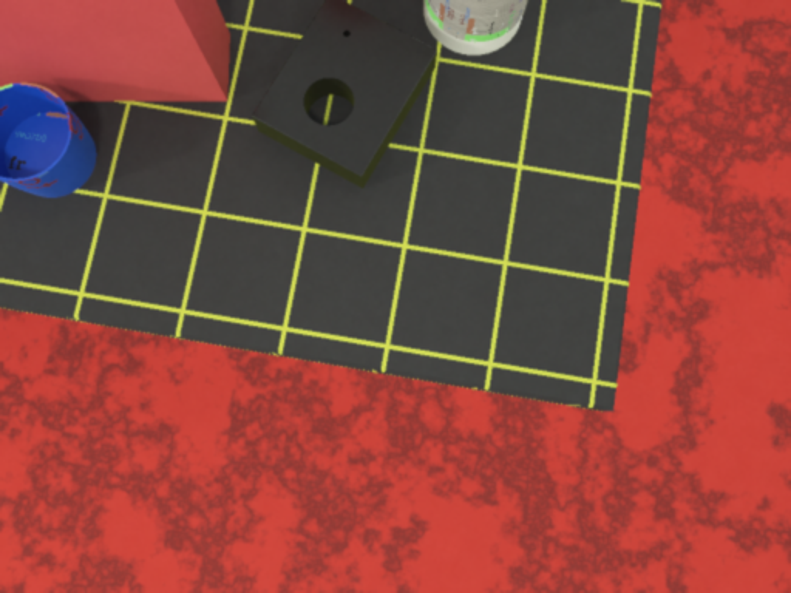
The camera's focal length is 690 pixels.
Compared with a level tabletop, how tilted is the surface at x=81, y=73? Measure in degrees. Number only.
90
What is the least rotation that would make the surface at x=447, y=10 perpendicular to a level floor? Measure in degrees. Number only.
0
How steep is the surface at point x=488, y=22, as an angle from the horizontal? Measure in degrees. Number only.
90
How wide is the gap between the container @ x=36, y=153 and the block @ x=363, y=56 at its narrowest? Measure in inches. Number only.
3.7
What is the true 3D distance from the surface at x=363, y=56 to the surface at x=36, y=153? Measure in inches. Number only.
7.7
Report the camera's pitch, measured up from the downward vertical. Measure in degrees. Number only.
9
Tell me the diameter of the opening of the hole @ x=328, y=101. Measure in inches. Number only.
1.1
